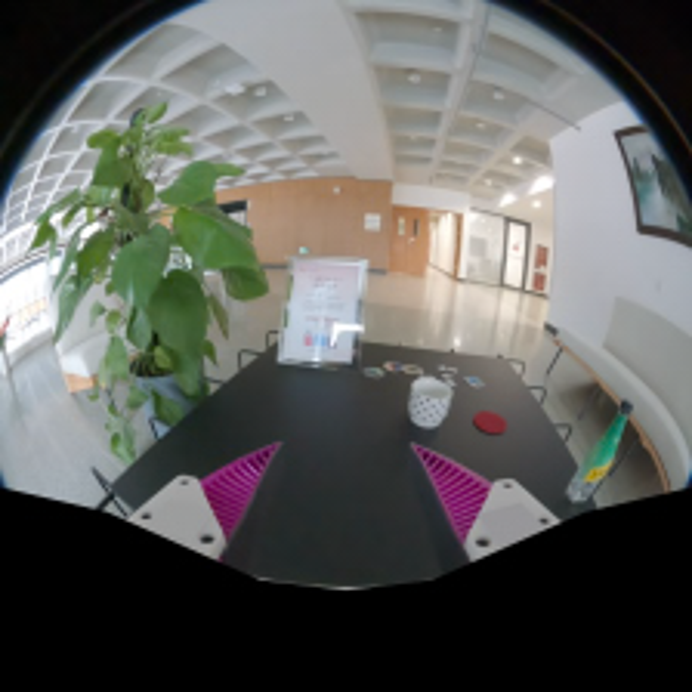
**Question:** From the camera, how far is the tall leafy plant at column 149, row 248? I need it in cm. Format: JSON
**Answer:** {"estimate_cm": 42.2}

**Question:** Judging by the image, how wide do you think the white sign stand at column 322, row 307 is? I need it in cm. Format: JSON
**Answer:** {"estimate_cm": 21.6}

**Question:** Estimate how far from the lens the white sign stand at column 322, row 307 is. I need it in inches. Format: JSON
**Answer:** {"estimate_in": 31.4}

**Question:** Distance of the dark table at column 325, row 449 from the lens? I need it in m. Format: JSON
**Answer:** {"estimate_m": 0.478}

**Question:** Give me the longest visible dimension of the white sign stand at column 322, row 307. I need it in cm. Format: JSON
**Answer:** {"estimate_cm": 32.0}

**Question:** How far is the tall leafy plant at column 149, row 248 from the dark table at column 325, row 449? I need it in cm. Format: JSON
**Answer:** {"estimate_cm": 54.5}

